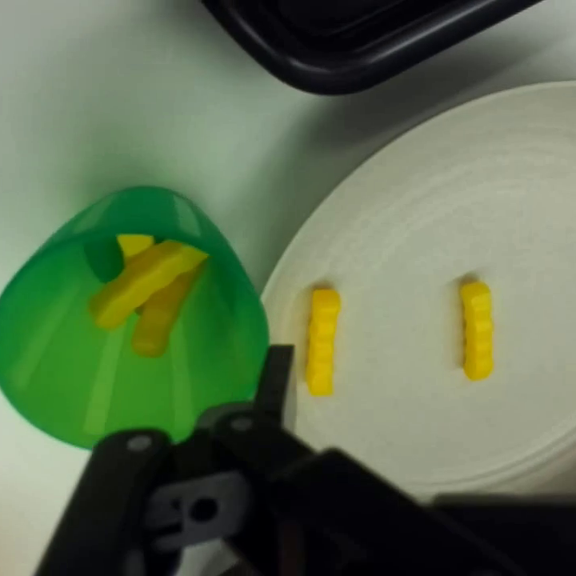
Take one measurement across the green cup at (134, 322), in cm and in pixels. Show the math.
Real size ≈ 7.8 cm
Edges: (6, 398), (239, 261)
Size in pixels = sqrt((239 - 6)^2 + (398 - 261)^2) = 270 px
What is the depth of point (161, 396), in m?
0.207
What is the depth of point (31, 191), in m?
0.217
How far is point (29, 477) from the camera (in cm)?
27.7
